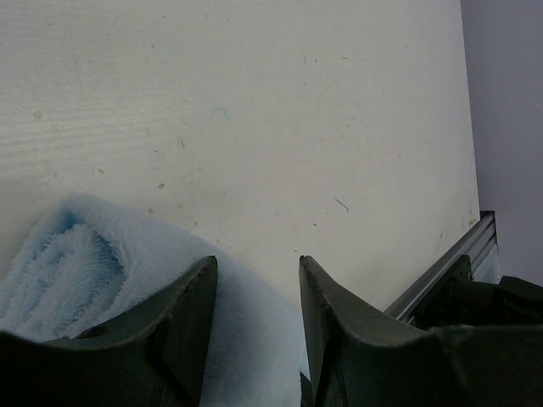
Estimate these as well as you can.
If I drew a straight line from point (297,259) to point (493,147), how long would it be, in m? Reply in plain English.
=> Looks like 0.579 metres.
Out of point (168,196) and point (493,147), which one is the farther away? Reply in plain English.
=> I'd go with point (493,147).
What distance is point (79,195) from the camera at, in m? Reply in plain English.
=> 0.158 metres, roughly.
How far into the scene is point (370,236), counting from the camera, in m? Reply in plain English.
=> It's roughly 0.349 metres from the lens.
